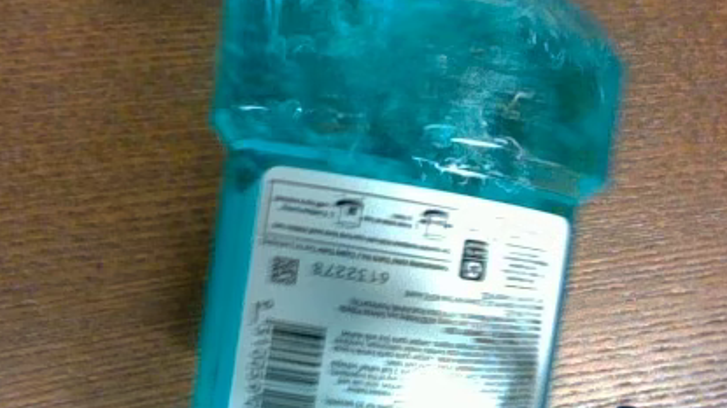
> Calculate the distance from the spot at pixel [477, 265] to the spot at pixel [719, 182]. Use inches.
Approximately 3.5 inches.
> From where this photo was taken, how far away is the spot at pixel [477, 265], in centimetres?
Approximately 9.6 centimetres.
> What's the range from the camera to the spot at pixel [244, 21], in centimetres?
Approximately 9.9 centimetres.
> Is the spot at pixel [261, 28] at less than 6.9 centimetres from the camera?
No.
